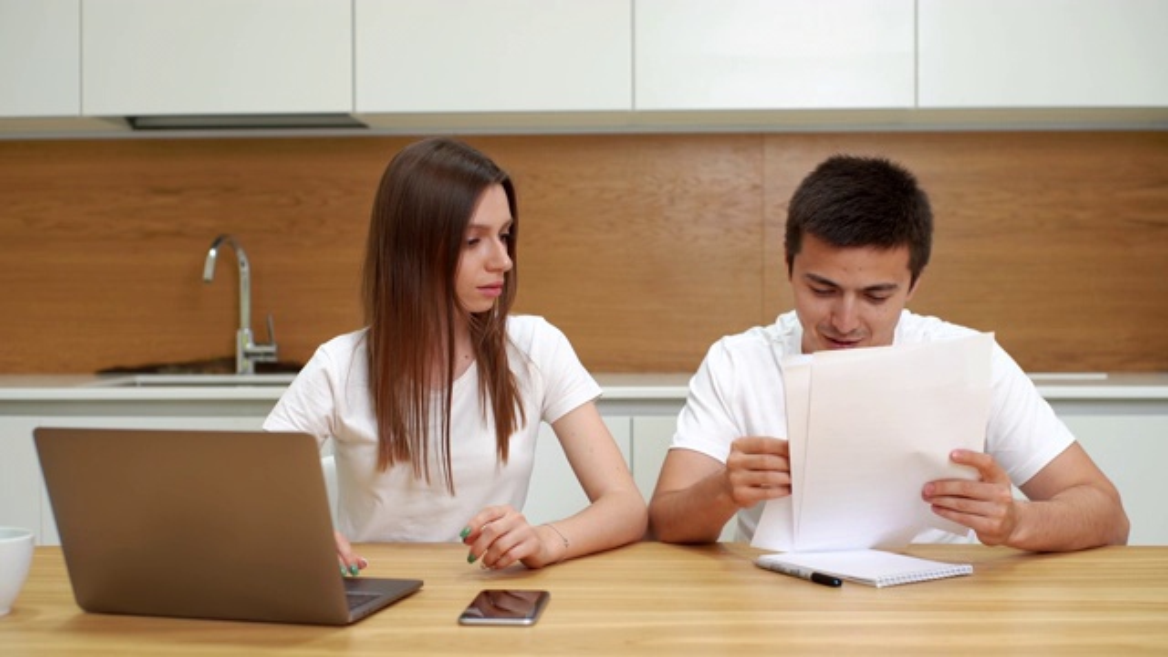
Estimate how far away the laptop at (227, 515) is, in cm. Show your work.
Edges: (68, 575), (422, 583)
Physical size across the view ≈ 32.3 cm
Size in pixels = √((422 - 68)² + (583 - 575)²) = 354 px
Focal length ≈ 1250 px
Depth = focal length × physical size / size in pixels = 1250 × 32.3 / 354 = 114.1 cm
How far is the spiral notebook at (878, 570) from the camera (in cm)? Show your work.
Edges: (757, 565), (972, 565)
Physical size across the view ≈ 23.5 cm
Size in pixels = 972 - 757 = 215 px
Depth = focal length × physical size / size in pixels = 1250 × 23.5 / 215 = 136.6 cm
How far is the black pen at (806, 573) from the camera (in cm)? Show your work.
Edges: (760, 565), (842, 585)
Physical size across the view ≈ 9.0 cm
Size in pixels = √((842 - 760)² + (585 - 565)²) = 84 px
Depth = focal length × physical size / size in pixels = 1250 × 9.0 / 84 = 133.9 cm
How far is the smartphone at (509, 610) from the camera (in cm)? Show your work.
Edges: (466, 608), (545, 607)
Physical size across the view ≈ 7.5 cm
Size in pixels = √((545 - 466)² + (608 - 607)²) = 79 px
Depth = focal length × physical size / size in pixels = 1250 × 7.5 / 79 = 118.7 cm
